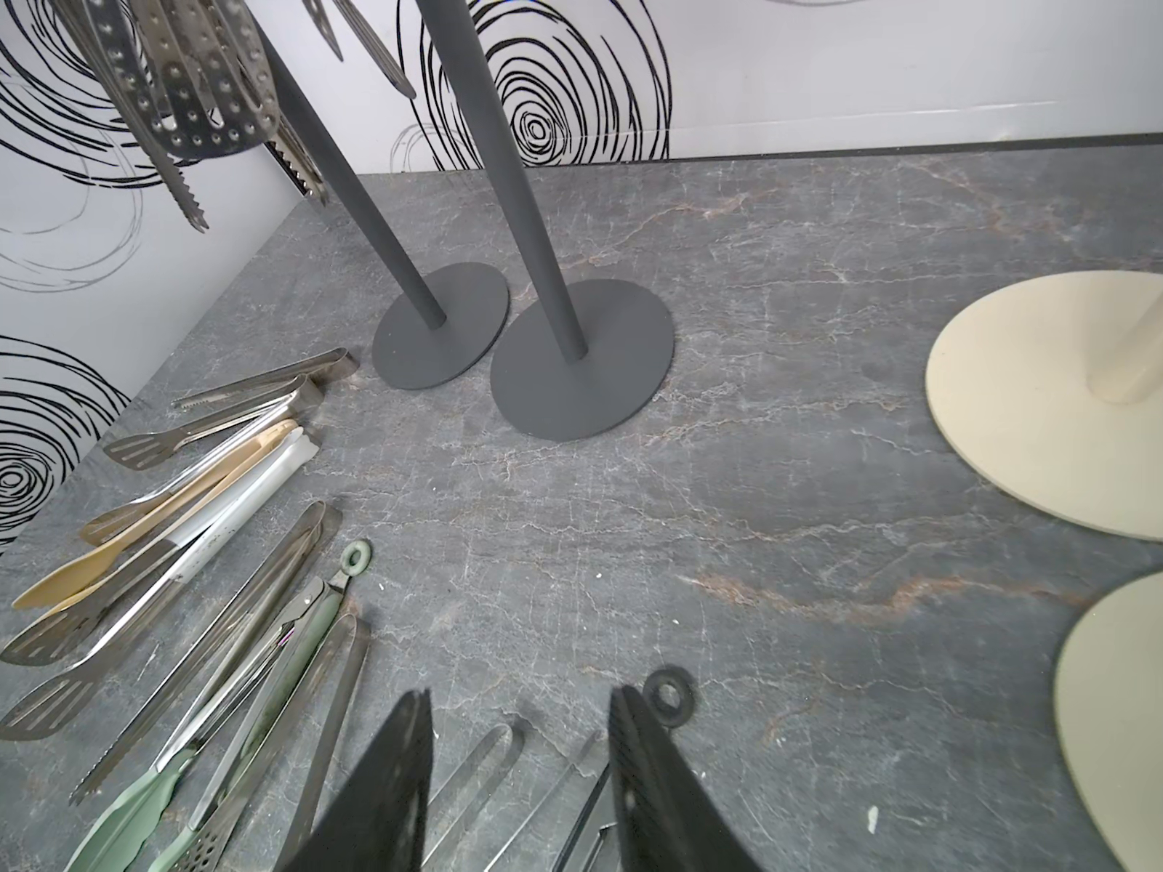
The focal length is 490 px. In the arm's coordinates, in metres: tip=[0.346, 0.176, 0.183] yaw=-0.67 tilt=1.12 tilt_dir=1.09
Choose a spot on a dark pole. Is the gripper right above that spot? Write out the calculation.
Dark pole: pixel (452, 31)
Spot straight below the gripper: (653, 769)
Gap right in the picture ≈ -0.017 m
Gap up in the picture ≈ 0.230 m
Picture right, in the arm's axes = (cos(yaw), sin(yaw)) = (cos(-0.67), sin(-0.67)) = (0.784, -0.621)
Picture up, in the arm's axes = (-sin(yaw), cos(yaw)) = (0.621, 0.784)
Move = gap right × picture right + gap up × picture up = -0.017 × (0.784, -0.621) + 0.230 × (0.621, 0.784) = (0.130, 0.191) m
Goal = tip + move = (0.346, 0.176) + (0.130, 0.191) = (0.476, 0.367) m
Length of the move = √(0.130² + 0.191²) = 0.231 m
Lined up (within 0.02 m)? 0.231 ≥ 0.02, so no
